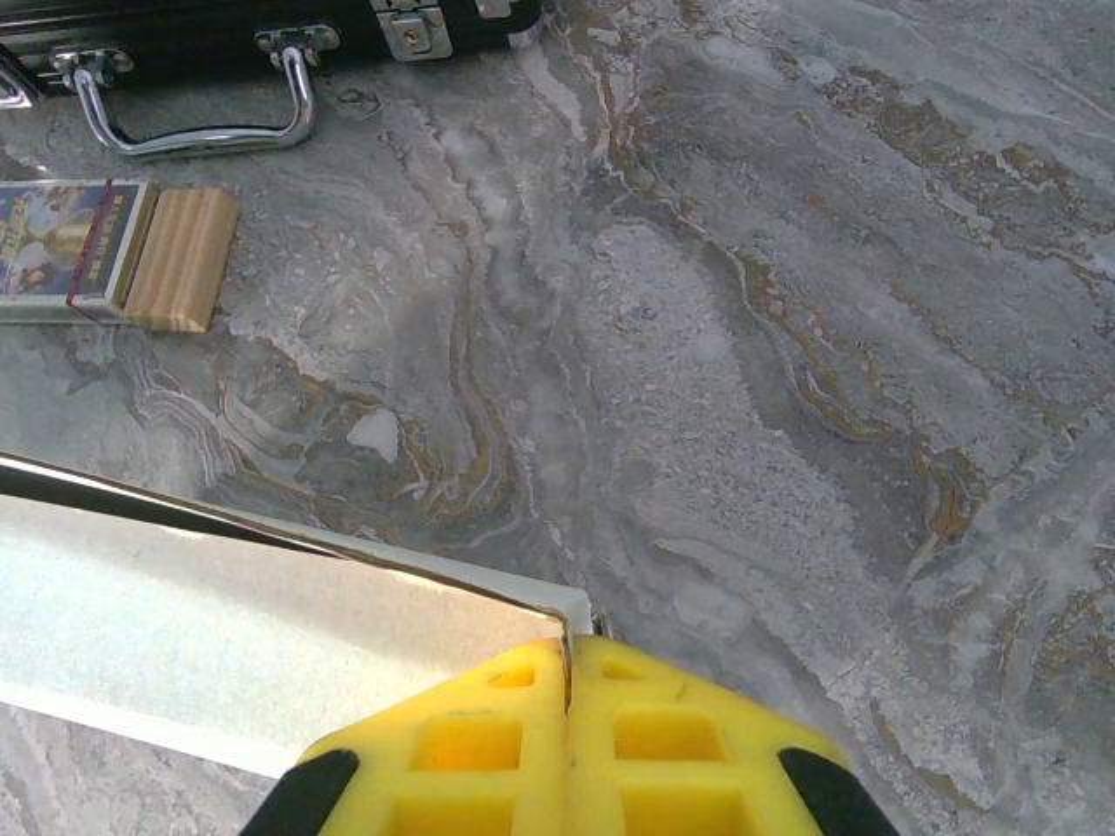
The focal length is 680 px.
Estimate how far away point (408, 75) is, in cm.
30.9
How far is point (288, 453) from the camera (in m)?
0.256
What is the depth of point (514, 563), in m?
0.233
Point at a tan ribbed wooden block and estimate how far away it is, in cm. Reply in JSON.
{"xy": [180, 274], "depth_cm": 27.0}
